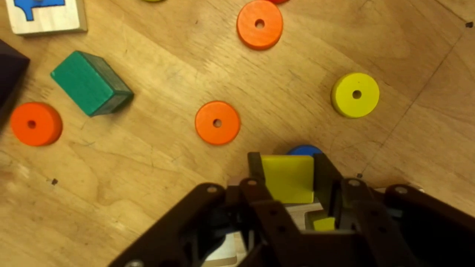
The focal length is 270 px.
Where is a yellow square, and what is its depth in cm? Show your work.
Position in the image: (287, 179)
Edge pixels: (287, 155), (287, 204)
Span in the image = 204 - 155 = 49 px
Real span ≈ 3.1 cm
Distance from the camera = focal length · real span / span in the image = 270 · 3.1 / 49 = 17.1 cm
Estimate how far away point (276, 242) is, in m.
0.080
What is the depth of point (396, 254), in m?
0.075
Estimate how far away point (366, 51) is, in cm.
22.5
